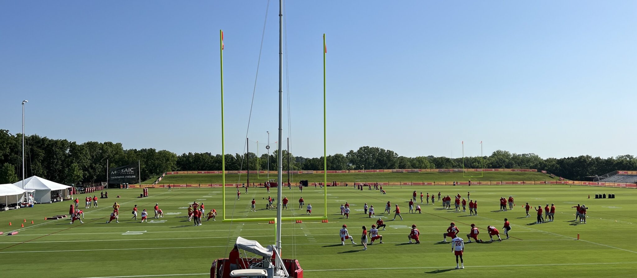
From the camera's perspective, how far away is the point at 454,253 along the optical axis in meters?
19.4

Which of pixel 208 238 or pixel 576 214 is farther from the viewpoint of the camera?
pixel 576 214

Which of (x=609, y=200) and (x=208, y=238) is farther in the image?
(x=609, y=200)

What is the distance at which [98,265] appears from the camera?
1984 cm

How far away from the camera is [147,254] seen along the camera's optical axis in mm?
22312

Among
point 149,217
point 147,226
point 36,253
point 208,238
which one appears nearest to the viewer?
point 36,253

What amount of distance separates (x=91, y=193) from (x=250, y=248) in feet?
241

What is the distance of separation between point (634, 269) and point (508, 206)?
29.2 meters

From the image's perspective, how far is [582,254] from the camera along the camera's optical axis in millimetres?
21922

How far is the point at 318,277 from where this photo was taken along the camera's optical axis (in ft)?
57.6

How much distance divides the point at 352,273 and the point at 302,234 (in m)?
10.6

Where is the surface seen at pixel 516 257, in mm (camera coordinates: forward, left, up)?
(21188, -8913, -5357)

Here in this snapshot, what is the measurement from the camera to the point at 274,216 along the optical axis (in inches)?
1516

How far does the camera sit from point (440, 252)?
73.9 ft

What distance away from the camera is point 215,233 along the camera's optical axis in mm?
29438

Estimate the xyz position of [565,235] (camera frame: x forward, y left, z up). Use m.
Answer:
(27.70, -14.59, -5.72)

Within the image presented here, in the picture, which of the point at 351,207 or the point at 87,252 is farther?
the point at 351,207

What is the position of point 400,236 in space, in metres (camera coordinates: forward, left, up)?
(27.66, -4.81, -5.75)

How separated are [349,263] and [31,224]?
27.0 meters

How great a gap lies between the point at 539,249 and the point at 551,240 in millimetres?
3656

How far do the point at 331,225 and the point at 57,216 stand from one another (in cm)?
2351

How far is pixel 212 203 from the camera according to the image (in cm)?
5294

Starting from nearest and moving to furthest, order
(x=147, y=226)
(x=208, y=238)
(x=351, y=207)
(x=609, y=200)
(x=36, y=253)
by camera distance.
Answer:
(x=36, y=253)
(x=208, y=238)
(x=147, y=226)
(x=351, y=207)
(x=609, y=200)
